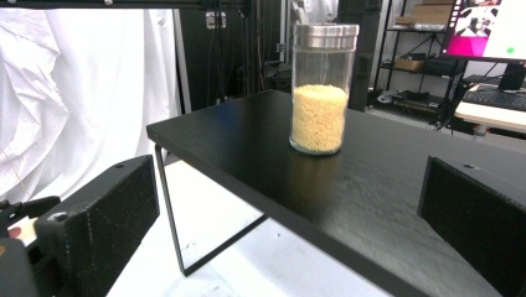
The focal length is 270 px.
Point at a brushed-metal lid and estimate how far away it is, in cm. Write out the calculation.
Position in the image: (333, 36)
Edges: (294, 36), (356, 36)
Span in the image = 356 - 294 = 62 px
Real span ≈ 4.4 cm
Distance from the camera = focal length * real span / span in the image = 270 * 4.4 / 62 = 19.2 cm
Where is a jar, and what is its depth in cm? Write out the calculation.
Position in the image: (324, 50)
Edges: (319, 154), (326, 23)
Span in the image = sqrt((326 - 319)^2 + (154 - 23)^2) = 131 px
Real span ≈ 10.0 cm
Distance from the camera = focal length * real span / span in the image = 270 * 10.0 / 131 = 20.6 cm
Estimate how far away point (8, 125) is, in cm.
127.9
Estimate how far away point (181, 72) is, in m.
1.846
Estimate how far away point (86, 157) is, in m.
1.562
